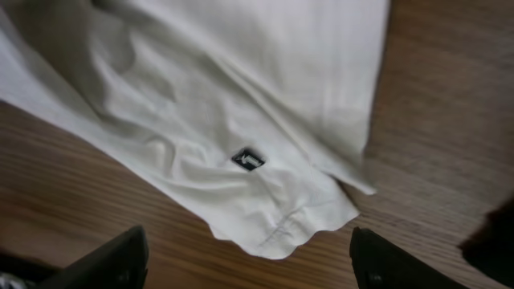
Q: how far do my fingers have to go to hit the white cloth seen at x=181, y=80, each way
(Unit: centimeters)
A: 4.2 cm to the left, 4.2 cm up, 7.8 cm forward
